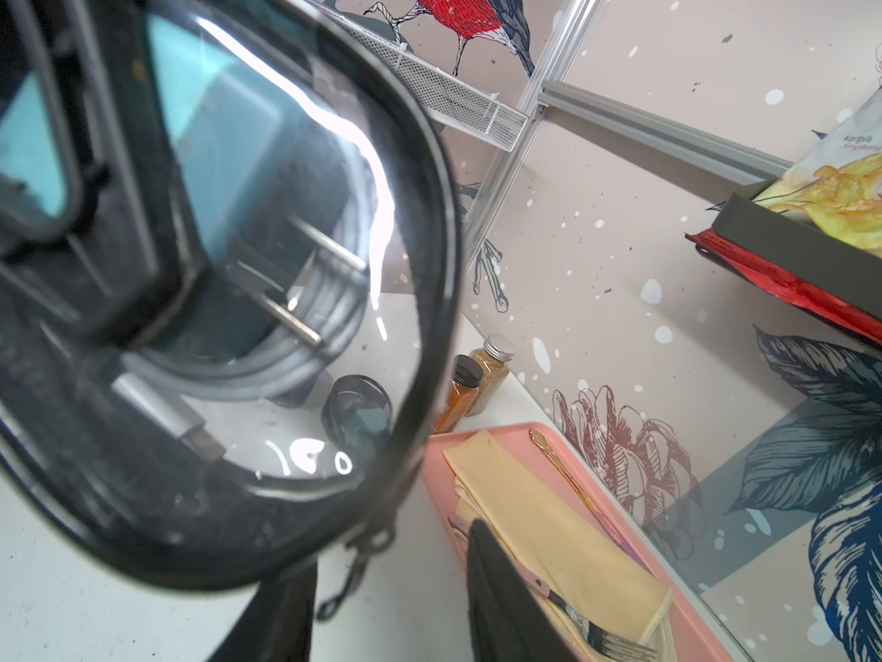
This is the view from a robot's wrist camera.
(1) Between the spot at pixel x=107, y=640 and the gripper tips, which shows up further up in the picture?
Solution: The gripper tips.
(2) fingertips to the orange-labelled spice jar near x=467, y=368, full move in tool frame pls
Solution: Right by 0.091 metres, then down by 0.162 metres, then forward by 0.330 metres.
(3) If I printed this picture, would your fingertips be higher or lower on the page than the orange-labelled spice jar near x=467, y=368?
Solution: Lower.
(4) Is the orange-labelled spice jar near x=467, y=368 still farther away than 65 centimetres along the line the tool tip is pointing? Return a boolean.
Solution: False
